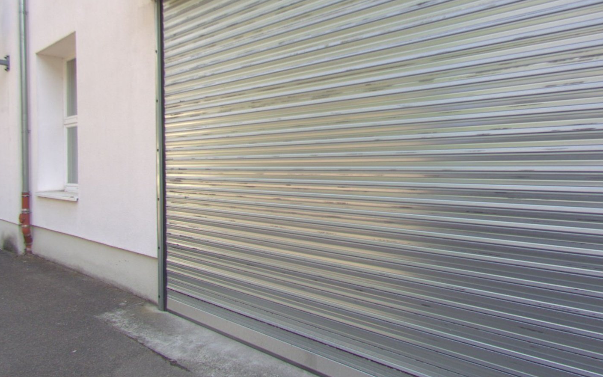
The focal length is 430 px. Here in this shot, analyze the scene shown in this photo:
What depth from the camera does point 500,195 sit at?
2.16 m

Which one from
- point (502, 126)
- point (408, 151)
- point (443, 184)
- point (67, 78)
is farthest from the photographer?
point (67, 78)

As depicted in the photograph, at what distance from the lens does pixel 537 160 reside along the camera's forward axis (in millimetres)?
2046

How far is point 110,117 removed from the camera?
518cm

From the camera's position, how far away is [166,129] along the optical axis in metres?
4.33

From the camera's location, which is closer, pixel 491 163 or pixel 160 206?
pixel 491 163

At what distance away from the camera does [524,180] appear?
2.09m

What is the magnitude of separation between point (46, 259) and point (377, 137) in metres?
6.73

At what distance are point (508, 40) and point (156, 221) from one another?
3645 mm

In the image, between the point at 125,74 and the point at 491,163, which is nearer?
the point at 491,163

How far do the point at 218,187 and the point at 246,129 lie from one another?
0.60 meters

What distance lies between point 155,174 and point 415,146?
294cm

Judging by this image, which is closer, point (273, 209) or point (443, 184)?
point (443, 184)

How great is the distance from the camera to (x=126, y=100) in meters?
4.85

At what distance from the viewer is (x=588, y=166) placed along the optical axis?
1.90 m

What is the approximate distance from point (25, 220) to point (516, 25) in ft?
25.8

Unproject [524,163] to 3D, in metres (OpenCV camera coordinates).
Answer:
(1.11, -0.12, 2.09)

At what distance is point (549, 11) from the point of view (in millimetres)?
1960

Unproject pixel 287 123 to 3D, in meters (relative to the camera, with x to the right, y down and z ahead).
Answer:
(-0.10, -0.47, 3.14)

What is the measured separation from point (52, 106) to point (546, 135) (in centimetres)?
763

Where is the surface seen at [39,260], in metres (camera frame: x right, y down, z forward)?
(-4.28, 1.13, 7.13)

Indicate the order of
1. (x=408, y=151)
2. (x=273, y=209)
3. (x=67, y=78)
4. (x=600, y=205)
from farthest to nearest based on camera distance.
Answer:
(x=67, y=78) → (x=273, y=209) → (x=408, y=151) → (x=600, y=205)

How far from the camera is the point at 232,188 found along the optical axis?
3656 mm
